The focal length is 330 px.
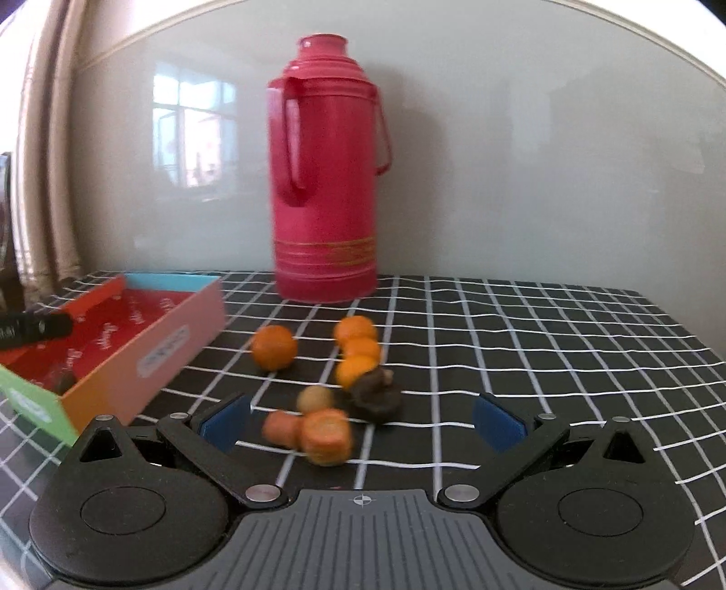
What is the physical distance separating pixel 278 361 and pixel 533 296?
363mm

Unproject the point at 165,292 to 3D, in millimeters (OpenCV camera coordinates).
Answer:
(-237, -24, 364)

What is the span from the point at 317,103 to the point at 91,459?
14.94 inches

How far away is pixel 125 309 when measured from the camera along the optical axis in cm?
36.6

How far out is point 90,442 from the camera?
0.200ft

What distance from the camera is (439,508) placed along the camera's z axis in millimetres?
53

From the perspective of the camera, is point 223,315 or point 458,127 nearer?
point 223,315

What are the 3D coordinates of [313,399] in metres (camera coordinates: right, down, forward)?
(-0.031, 0.057, 0.218)

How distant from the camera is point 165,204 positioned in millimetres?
550

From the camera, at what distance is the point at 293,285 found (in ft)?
1.381

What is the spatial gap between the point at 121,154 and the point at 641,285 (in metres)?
1.064

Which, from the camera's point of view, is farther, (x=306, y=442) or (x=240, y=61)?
(x=240, y=61)

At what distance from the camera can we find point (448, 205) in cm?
49.1

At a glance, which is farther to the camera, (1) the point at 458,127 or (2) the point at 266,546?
(1) the point at 458,127

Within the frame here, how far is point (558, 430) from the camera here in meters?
0.074

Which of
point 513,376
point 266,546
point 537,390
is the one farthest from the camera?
point 513,376

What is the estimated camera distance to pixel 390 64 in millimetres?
418

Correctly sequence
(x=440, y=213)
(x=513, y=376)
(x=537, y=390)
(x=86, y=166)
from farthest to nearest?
(x=86, y=166) > (x=440, y=213) > (x=513, y=376) > (x=537, y=390)

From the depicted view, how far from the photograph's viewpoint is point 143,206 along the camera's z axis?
557mm

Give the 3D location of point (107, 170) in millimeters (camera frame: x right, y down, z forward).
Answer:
(-551, -309, 535)

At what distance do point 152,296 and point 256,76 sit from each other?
39.1 centimetres

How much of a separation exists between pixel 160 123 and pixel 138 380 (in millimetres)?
539

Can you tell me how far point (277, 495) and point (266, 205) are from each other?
0.538 metres
